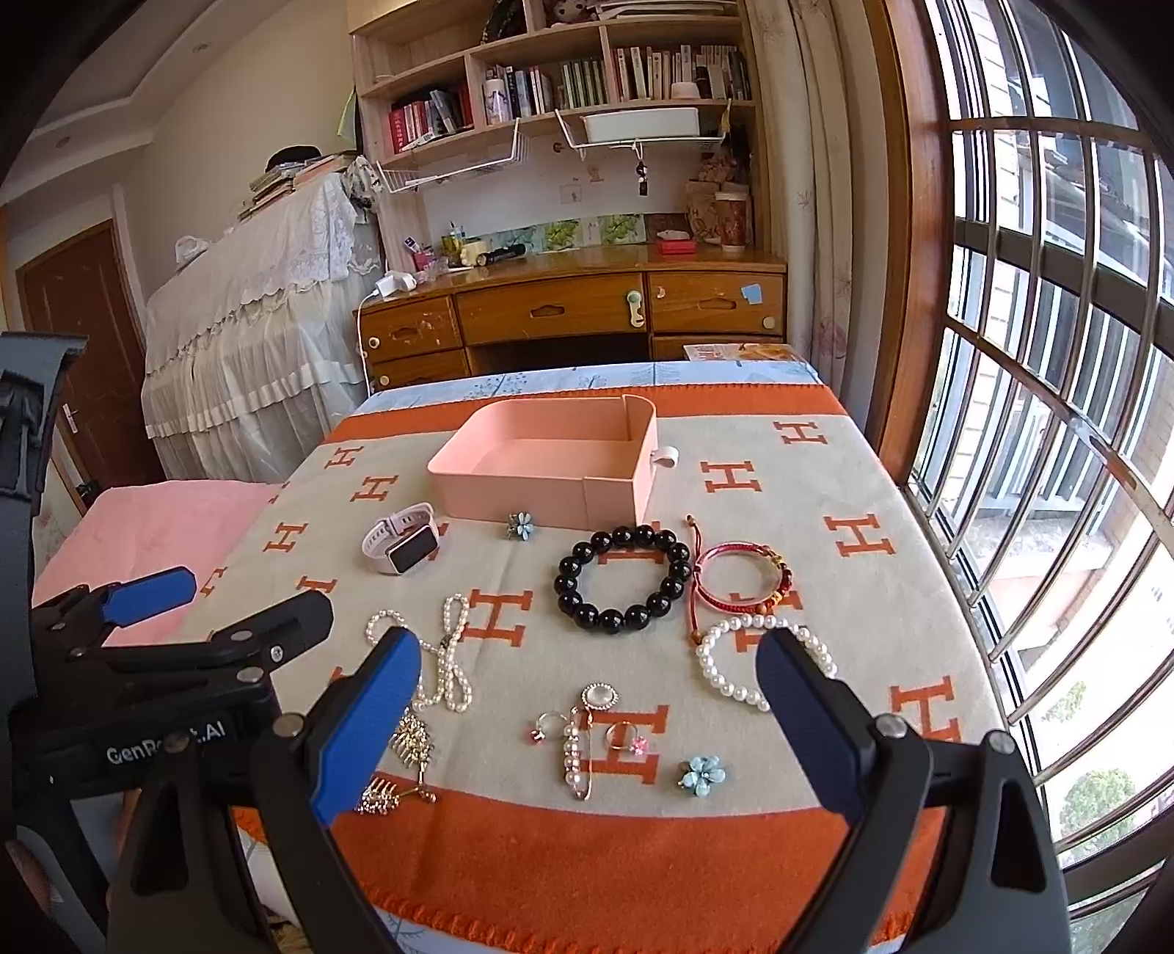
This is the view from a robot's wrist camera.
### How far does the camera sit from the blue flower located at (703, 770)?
roughly 18 cm

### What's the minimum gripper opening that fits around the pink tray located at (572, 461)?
roughly 21 cm

